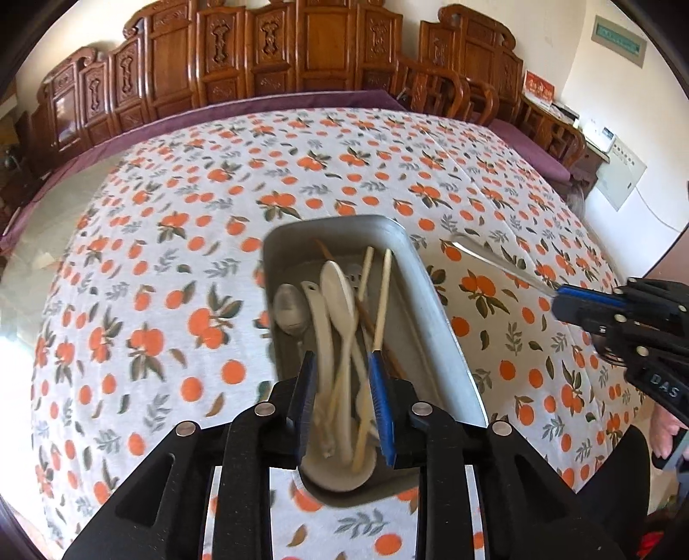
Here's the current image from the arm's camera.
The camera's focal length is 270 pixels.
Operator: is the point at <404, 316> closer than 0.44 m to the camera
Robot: yes
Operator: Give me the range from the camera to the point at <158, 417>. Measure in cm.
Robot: 16.3 cm
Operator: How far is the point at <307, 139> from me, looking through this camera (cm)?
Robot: 41.0 cm
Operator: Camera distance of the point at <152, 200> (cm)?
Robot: 30.3 cm
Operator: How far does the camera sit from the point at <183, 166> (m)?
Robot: 0.353 m
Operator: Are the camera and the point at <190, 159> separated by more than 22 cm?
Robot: yes
